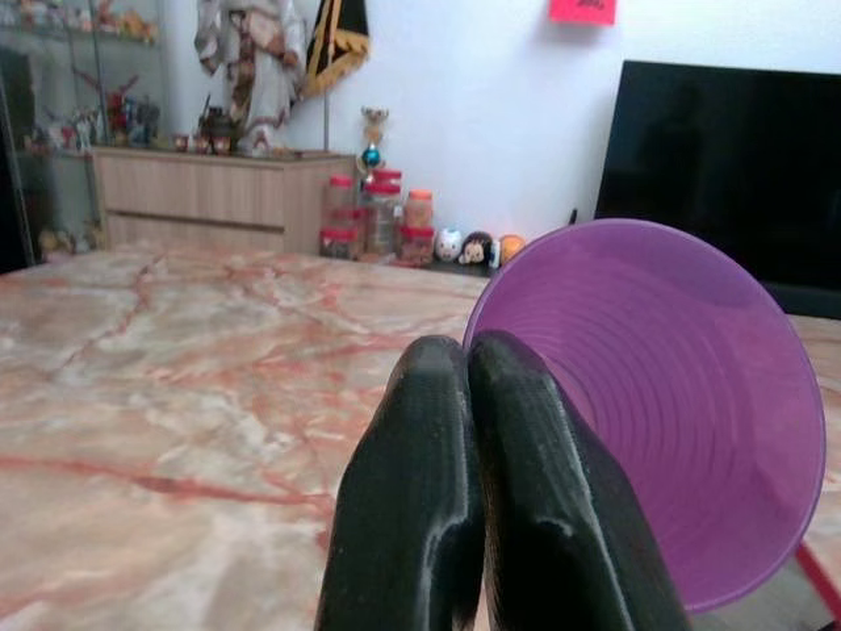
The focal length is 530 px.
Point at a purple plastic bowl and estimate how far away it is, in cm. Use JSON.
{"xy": [676, 355], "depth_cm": 13.7}
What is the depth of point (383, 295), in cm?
89.0
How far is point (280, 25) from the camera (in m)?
1.610
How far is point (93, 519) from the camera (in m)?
0.358
